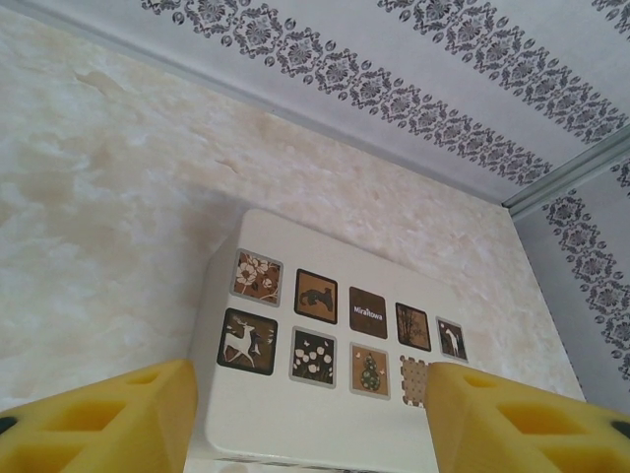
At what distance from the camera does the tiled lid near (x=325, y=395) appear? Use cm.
26.9 cm
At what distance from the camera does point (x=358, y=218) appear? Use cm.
51.8 cm
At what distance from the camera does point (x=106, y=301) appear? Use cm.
30.3 cm
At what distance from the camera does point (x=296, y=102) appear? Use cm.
56.5 cm
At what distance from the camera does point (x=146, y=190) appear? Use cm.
36.8 cm
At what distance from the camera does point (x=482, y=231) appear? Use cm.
68.4 cm
